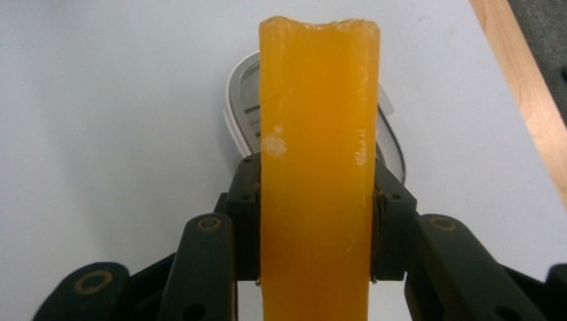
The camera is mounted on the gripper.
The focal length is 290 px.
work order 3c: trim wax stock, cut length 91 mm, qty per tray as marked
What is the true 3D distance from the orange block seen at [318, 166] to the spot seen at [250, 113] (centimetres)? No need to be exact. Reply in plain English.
Roughly 11 cm in a straight line.
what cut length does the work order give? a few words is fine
91 mm
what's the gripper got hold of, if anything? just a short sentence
it's holding a long, slightly translucent orange bar.
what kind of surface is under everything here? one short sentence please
it's a plain whitish tabletop with a light wooden edge.
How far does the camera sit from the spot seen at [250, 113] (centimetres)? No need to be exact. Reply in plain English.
Close to 17 cm.
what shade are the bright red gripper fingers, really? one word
black
